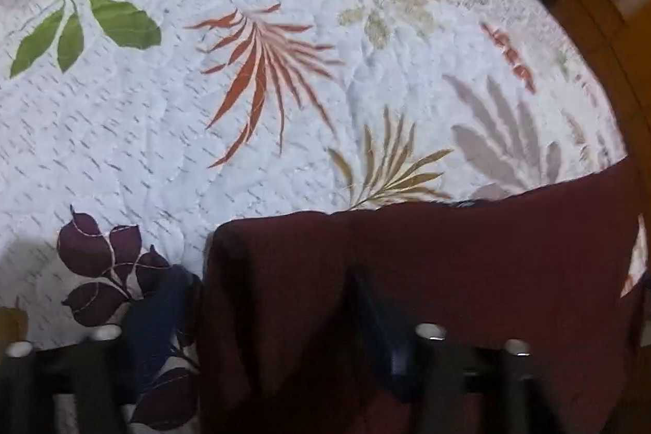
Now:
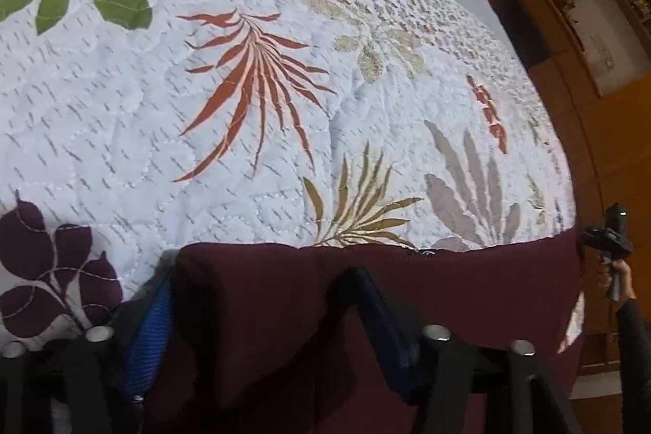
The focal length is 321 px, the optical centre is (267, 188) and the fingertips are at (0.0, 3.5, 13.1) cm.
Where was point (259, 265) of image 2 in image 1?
[292, 236]
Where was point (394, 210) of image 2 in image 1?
[426, 165]
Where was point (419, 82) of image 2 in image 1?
[432, 39]
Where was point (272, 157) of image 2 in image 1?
[296, 134]
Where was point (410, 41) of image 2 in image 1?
[415, 0]
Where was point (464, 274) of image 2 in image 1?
[503, 225]
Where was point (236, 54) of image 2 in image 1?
[245, 49]
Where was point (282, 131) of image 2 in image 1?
[301, 109]
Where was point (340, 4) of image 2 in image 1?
out of view
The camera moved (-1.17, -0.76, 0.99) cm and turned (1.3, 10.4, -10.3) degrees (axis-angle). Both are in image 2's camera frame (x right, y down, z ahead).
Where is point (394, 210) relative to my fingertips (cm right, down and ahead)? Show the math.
Match in image 1: (426, 165)
Lens distortion: too large to triangulate
Estimated depth ≈ 16.6 cm
Right of the camera ≈ 7.0 cm
Down from the camera ≈ 1.2 cm
Offset = (right, down, depth) - fingertips = (7.0, 1.2, 16.6) - (0.0, 3.5, 13.1) = (7.0, -2.3, 3.5) cm
If I closed now, would that point be between the fingertips? no
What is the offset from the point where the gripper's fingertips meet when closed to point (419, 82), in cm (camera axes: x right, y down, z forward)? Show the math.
Match in image 1: (432, 39)
Lens distortion: too large to triangulate
Estimated depth ≈ 22.5 cm
Right of the camera ≈ 12.1 cm
Down from the camera ≈ -8.4 cm
Offset = (right, down, depth) - fingertips = (12.1, -8.4, 22.5) - (0.0, 3.5, 13.1) = (12.1, -11.9, 9.4) cm
If I closed now, would that point be between the fingertips? no
